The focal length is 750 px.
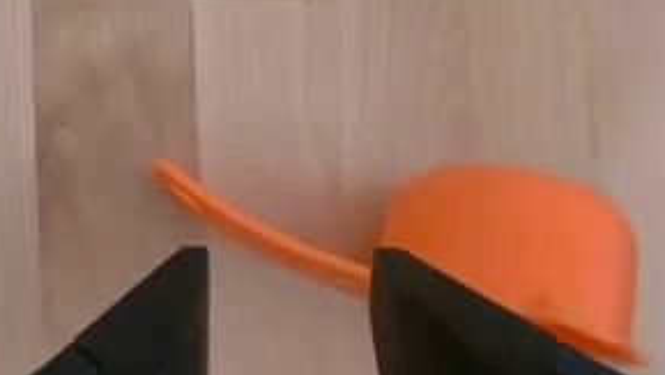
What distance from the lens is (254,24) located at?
22.5cm

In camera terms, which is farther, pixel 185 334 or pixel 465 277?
pixel 465 277

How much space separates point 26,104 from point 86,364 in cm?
14.9

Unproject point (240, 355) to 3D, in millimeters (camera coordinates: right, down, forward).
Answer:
(-28, 50, 219)

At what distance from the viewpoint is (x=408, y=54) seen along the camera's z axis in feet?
0.804

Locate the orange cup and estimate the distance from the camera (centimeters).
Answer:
(509, 254), 19.0 centimeters

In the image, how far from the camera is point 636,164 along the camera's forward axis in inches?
10.94

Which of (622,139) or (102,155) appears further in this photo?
(622,139)

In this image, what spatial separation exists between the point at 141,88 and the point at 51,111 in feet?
0.087

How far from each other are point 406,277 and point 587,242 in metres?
0.105

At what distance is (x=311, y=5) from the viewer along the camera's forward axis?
0.762 feet

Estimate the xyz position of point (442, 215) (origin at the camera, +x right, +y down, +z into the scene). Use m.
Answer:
(0.028, 0.007, 0.200)

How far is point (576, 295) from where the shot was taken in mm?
189

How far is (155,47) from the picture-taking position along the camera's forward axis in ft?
0.697

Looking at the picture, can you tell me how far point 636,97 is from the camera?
0.279 m

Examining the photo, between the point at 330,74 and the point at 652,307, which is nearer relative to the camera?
the point at 330,74

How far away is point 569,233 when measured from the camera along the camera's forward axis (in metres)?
0.192

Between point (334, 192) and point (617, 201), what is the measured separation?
10.6 centimetres
